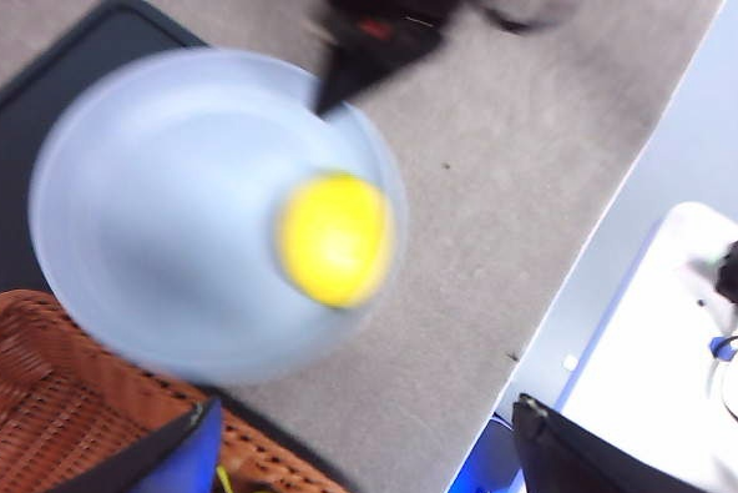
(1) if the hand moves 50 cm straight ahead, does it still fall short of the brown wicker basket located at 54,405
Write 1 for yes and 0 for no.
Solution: 0
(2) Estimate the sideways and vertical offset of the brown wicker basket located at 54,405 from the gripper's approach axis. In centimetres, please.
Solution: left: 20.4, down: 12.0
